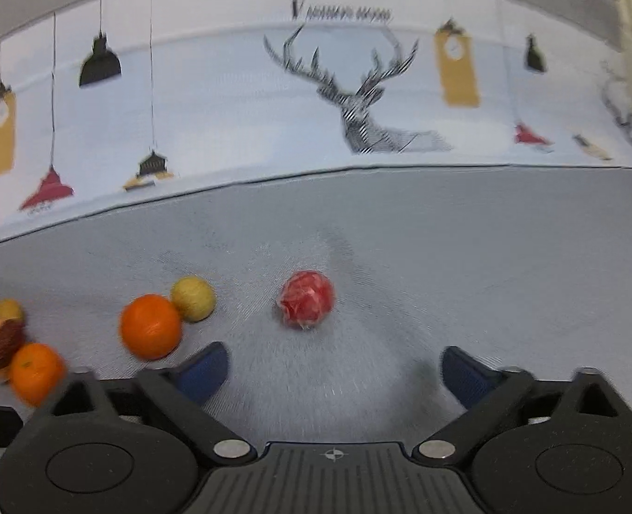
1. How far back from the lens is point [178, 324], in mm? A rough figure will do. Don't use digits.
one hundred seventy-nine millimetres
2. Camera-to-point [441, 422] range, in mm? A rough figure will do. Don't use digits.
one hundred forty-one millimetres
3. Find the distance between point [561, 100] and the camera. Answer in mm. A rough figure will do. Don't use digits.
four hundred twenty-seven millimetres
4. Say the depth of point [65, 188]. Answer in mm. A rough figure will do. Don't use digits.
three hundred eight millimetres
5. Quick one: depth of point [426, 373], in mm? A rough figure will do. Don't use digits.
one hundred sixty-two millimetres
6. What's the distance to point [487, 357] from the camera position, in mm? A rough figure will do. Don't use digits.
one hundred sixty-five millimetres
